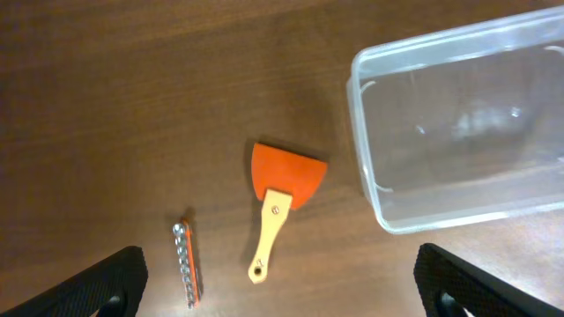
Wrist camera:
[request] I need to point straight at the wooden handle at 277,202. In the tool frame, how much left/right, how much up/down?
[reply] Move the gripper 8 mm to the left and 144 mm down.
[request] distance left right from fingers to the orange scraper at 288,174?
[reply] Around 7 mm to the right.
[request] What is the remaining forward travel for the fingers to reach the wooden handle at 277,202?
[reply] The wooden handle at 277,202 is 240 mm ahead.
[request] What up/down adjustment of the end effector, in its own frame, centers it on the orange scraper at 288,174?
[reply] The gripper should go 111 mm down.
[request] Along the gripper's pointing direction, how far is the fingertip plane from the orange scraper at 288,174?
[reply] Estimated 256 mm.
